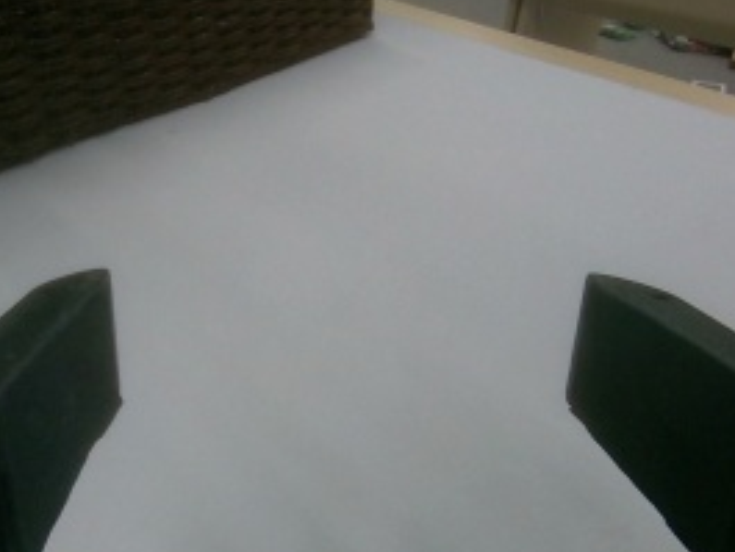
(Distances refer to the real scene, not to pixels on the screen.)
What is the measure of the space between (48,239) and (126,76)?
0.431 feet

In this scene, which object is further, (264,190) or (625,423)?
(264,190)

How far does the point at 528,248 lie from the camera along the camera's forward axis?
30.3 centimetres

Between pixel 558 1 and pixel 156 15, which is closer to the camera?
pixel 156 15

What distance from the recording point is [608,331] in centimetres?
9.0

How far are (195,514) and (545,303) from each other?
169mm

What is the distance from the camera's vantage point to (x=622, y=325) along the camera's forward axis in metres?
0.089

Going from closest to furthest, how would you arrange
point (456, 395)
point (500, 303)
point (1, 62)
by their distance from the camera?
point (456, 395)
point (500, 303)
point (1, 62)

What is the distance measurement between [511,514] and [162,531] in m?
0.109

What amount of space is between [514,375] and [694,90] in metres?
0.377

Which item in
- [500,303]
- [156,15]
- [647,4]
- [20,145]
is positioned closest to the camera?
[500,303]

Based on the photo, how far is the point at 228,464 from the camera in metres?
0.201

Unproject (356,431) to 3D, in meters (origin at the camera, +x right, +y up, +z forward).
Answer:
(-0.005, -0.055, 0.215)

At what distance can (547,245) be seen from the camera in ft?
1.006

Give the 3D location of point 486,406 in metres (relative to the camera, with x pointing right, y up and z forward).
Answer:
(0.042, -0.047, 0.228)

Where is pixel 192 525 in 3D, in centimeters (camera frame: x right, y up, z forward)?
(-5.5, -7.8, 18.3)

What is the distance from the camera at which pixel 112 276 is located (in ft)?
0.876

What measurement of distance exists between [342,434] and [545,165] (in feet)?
0.736

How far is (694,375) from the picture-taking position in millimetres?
79

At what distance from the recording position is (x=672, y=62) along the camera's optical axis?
7.128 ft

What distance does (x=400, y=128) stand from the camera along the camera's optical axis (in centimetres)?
39.3

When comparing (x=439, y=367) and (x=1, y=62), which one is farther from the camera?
(x=1, y=62)

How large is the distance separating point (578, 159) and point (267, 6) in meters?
0.234
